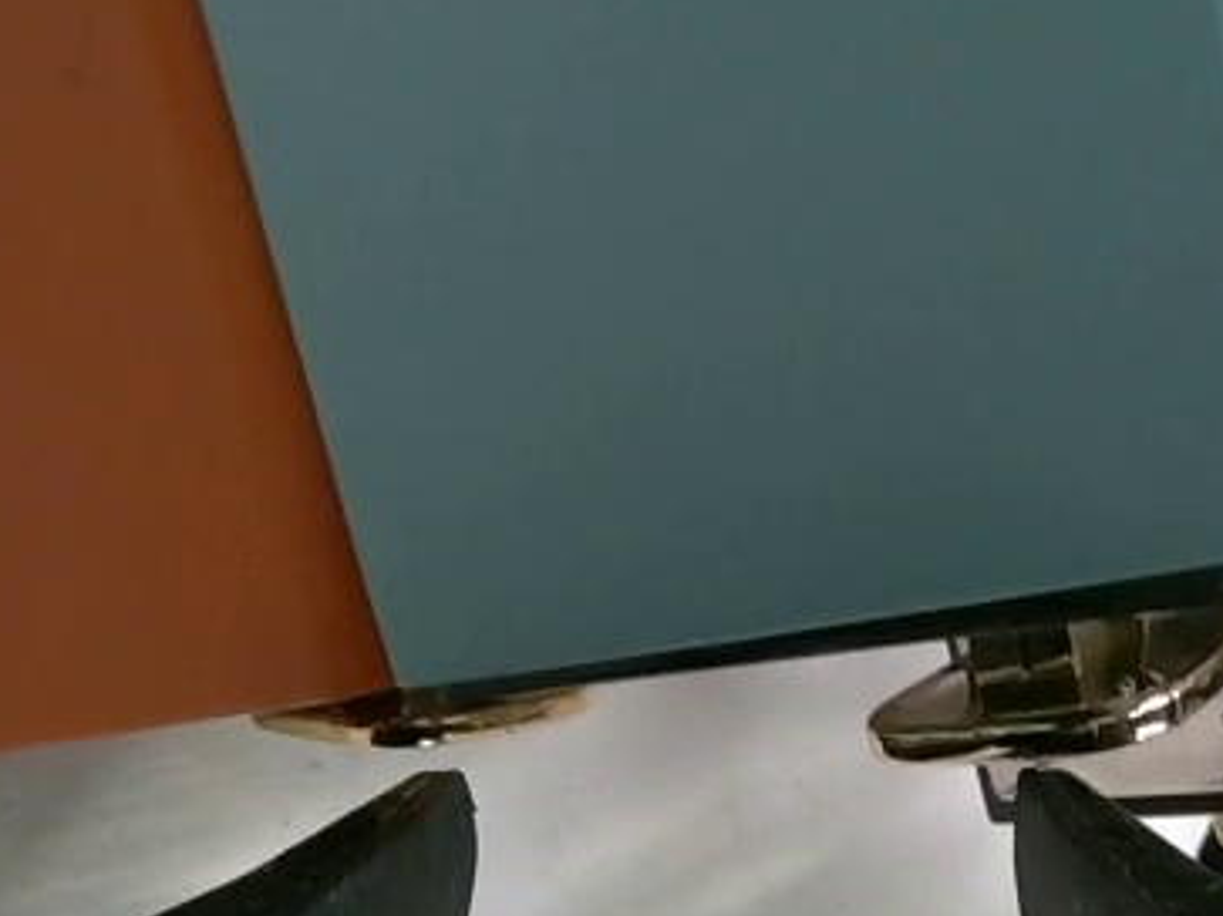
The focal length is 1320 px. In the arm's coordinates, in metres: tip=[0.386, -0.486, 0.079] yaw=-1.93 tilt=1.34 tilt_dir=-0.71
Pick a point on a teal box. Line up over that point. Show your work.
Teal box: at (810, 230)
Where the gripper would land: (364, 838)
Error right in the picture ≈ -0.067 m (measured in the arm's xy plane; from this camera angle, the point appears right of the landing spot)
Error up in the picture ≈ 0.016 m
Picture right, in the arm's axes = (cos(yaw), sin(yaw)) = (cos(-1.93), sin(-1.93)) = (-0.352, -0.936)
Picture up, in the arm's axes = (-sin(yaw), cos(yaw)) = (0.936, -0.352)
Move = error right × picture right + error up × picture up = -0.067 × (-0.352, -0.936) + 0.016 × (0.936, -0.352) = (0.039, 0.057) m
Target = tip + move = (0.386, -0.486) + (0.039, 0.057) = (0.425, -0.429) m
Length of the move = √(0.039² + 0.057²) = 0.069 m
Already lined up (within 0.02 m)? 0.069 ≥ 0.02, so no
